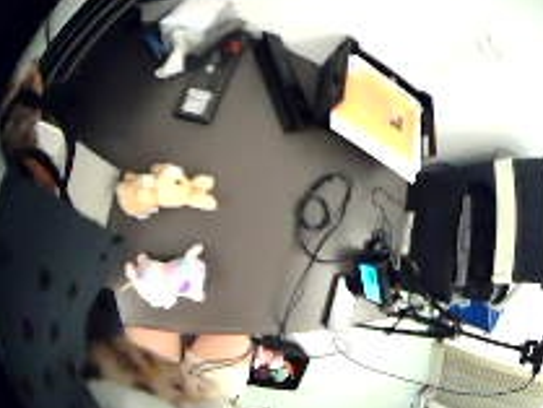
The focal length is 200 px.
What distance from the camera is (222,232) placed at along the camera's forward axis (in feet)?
1.335

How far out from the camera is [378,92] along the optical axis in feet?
1.407

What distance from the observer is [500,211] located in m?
0.384

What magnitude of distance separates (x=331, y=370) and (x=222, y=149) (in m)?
1.572

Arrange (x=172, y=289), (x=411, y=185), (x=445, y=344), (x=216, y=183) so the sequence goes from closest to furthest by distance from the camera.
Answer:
(x=172, y=289)
(x=216, y=183)
(x=411, y=185)
(x=445, y=344)

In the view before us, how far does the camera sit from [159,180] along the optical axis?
32.0cm

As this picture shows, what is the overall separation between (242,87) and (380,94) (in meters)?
0.354

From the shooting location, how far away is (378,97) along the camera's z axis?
427mm

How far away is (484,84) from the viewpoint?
0.285 meters

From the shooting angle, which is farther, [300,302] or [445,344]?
[445,344]

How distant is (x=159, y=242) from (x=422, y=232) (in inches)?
37.37

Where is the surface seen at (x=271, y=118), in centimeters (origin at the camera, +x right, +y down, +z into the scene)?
(-0.7, -20.4, 45.8)

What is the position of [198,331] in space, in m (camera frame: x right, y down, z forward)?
(-0.170, 0.261, 0.371)

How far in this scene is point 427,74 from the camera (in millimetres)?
379

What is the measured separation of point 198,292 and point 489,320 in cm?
191.8

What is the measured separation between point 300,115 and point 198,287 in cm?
40.7

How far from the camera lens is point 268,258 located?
424 millimetres

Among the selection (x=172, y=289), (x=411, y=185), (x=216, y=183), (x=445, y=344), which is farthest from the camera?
(x=445, y=344)

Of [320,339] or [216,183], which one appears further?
[320,339]

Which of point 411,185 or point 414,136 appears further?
point 411,185

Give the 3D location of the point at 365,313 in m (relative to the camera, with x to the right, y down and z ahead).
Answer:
(0.251, 0.316, 0.464)

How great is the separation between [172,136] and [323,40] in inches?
17.20

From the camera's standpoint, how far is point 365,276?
1.434 feet
